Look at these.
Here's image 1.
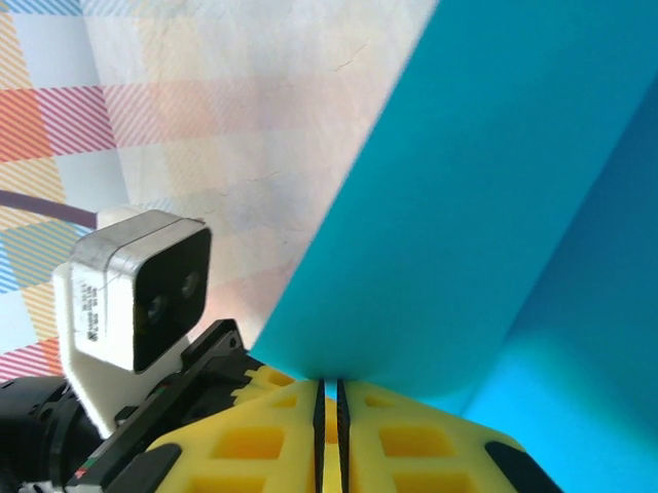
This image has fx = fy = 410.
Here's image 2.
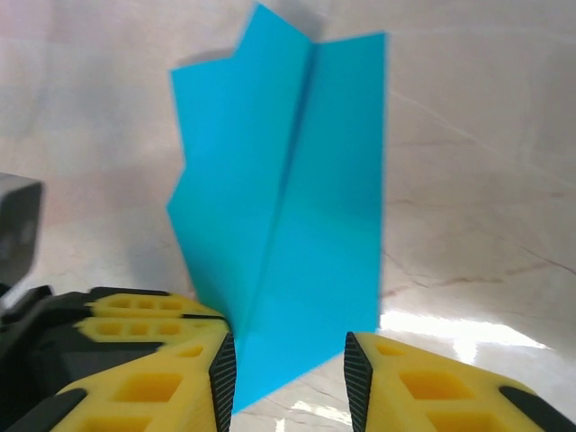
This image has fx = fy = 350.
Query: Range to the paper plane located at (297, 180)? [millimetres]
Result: 130 mm
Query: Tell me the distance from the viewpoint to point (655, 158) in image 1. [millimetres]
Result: 66 mm
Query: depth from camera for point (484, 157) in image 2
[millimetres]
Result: 91 mm
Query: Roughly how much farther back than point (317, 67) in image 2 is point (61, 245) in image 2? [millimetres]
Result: 188 mm
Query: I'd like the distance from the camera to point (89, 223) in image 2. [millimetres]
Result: 255 mm
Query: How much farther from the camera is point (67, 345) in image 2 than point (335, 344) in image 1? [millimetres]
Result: 50 mm
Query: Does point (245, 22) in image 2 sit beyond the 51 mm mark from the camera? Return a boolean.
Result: true
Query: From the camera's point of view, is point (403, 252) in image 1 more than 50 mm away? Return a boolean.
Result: true
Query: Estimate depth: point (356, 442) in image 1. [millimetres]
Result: 63 mm
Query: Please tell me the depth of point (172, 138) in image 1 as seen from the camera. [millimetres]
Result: 306 mm
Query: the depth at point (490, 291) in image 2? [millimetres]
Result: 99 mm
